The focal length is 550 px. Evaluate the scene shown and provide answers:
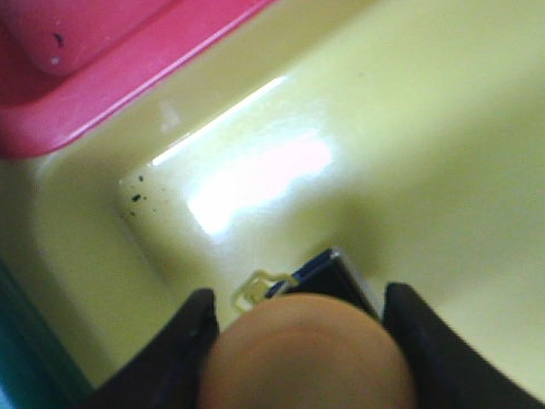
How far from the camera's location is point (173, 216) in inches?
7.30

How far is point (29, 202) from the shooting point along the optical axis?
155mm

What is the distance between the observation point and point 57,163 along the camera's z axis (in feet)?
0.518

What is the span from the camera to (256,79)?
17.1 cm

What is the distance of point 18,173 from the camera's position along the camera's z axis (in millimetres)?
156

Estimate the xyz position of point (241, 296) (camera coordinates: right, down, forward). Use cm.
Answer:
(-1.0, 3.0, 18.6)

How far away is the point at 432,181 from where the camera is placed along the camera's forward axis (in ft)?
0.561

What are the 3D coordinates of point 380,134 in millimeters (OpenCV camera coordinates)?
(34, -22, 171)

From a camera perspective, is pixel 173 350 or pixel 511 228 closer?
pixel 173 350

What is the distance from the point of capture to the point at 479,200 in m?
0.170

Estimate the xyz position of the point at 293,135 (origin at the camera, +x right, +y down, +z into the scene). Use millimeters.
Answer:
(7, -22, 175)

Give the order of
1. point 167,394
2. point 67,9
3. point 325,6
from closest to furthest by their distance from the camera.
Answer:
point 167,394, point 325,6, point 67,9

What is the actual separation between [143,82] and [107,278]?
0.192 feet

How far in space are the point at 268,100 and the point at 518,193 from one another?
8.3 cm

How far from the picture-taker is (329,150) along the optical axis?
0.174 m

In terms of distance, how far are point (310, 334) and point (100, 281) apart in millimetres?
91

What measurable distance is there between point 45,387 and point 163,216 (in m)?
0.068

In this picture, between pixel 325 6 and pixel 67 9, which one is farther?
pixel 67 9

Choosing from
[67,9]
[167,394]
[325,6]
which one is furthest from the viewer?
[67,9]

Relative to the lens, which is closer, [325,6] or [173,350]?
[173,350]

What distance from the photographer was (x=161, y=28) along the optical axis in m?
0.145

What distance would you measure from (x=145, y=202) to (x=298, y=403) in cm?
11.3

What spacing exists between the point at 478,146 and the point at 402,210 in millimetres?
30
